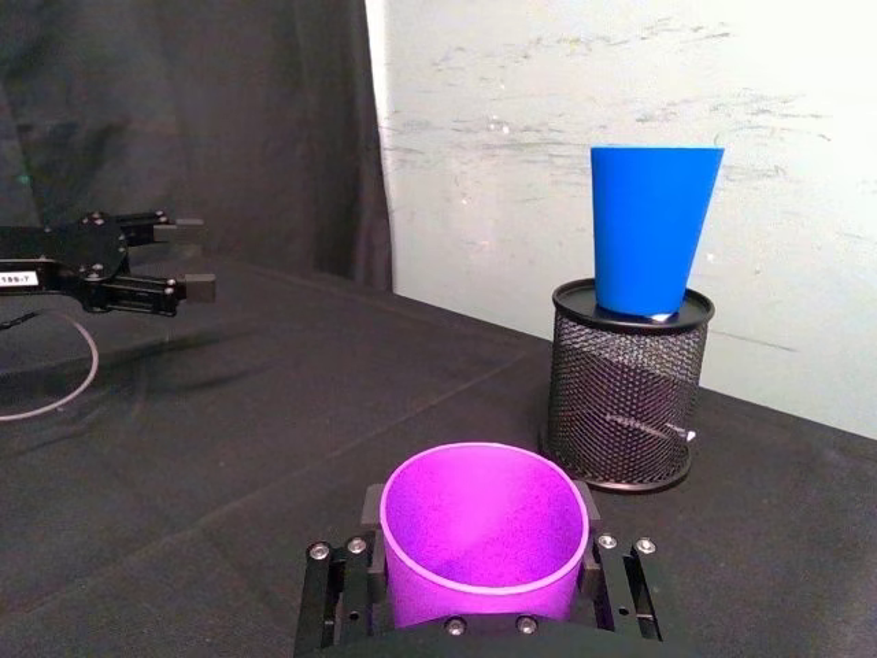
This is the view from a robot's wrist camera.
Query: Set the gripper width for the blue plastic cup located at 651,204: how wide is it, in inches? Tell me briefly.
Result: Probably around 1.9 inches.
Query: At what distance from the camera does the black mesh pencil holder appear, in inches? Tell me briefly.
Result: 10.9 inches from the camera.
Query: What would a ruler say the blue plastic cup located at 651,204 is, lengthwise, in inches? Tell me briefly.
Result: 3.2 inches, roughly.
